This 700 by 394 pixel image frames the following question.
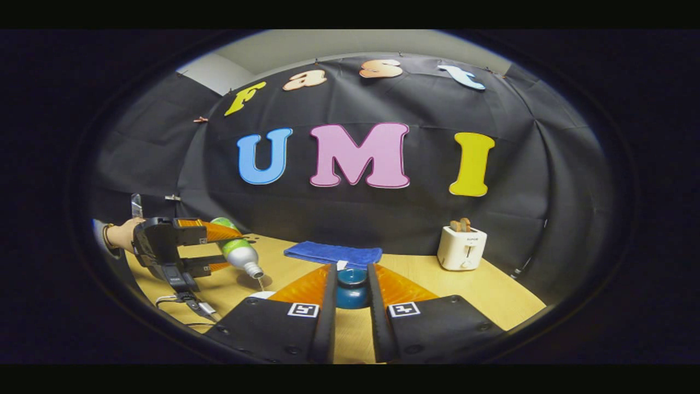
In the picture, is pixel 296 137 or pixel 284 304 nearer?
pixel 284 304

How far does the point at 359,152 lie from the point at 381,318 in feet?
1.812

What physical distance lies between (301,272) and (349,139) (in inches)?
20.71

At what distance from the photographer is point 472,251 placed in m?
0.371

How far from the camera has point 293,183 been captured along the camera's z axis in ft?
2.087

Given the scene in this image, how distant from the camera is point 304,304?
71mm

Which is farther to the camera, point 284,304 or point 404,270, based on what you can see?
point 404,270

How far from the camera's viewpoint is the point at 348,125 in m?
0.519

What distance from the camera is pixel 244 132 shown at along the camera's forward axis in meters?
0.601

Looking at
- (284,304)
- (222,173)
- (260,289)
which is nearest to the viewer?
(284,304)

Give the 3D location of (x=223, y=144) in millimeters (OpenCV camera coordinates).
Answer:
(-729, -432, 640)

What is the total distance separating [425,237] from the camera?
0.559 m

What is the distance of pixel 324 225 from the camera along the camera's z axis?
2.152 ft

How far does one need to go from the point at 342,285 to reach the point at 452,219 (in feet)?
1.780

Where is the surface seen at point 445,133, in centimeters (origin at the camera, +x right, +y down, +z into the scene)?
(32.9, -30.1, 43.6)

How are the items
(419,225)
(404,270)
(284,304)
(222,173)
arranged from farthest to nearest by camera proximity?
(222,173) > (419,225) > (404,270) > (284,304)

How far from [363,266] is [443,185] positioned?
0.406 metres

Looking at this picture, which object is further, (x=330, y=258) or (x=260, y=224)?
(x=260, y=224)

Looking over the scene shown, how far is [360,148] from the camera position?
0.531 m

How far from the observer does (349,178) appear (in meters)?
0.573

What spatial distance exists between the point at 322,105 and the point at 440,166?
512 mm

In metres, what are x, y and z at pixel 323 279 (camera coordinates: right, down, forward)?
(-0.020, 0.060, 0.114)

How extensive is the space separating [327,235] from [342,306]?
0.566 meters
